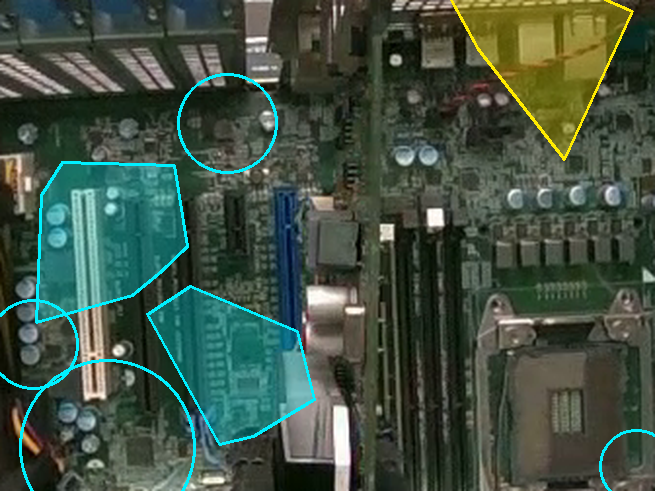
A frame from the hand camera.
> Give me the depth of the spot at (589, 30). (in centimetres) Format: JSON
{"result_cm": 30.0}
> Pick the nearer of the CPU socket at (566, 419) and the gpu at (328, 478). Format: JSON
{"result": "gpu"}
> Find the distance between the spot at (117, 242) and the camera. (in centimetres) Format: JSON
{"result_cm": 31.4}
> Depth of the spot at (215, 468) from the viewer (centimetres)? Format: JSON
{"result_cm": 32.2}
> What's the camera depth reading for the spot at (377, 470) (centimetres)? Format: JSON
{"result_cm": 13.1}
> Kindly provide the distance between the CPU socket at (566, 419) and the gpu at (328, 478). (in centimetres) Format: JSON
{"result_cm": 23.7}
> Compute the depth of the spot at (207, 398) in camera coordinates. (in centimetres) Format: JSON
{"result_cm": 31.8}
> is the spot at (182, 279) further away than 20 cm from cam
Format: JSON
{"result": true}
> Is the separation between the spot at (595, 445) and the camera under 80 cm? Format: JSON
{"result": true}
